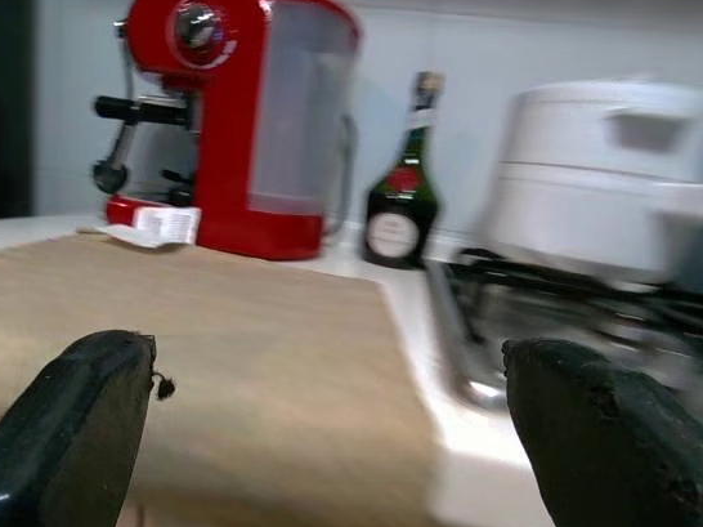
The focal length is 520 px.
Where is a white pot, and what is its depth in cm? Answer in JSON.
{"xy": [614, 227], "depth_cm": 46.7}
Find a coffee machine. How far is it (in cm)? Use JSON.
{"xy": [254, 68], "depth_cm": 54.0}
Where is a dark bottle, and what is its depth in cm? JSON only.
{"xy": [402, 201], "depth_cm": 62.8}
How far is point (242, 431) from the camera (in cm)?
23.5
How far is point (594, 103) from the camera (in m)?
0.456
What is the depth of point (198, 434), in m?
0.237
